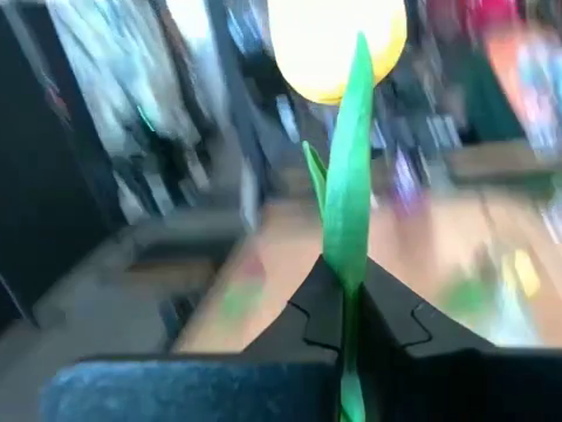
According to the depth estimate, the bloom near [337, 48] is 0.10m from the camera.
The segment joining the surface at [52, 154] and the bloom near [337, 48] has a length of 2.91m.
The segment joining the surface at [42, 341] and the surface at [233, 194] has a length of 1.81m.
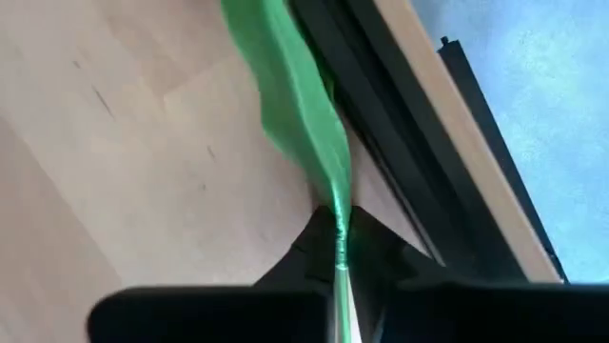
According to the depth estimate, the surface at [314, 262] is 0.07m from the camera.
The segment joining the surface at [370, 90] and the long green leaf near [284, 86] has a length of 0.03m.
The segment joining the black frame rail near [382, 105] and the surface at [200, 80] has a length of 0.06m.
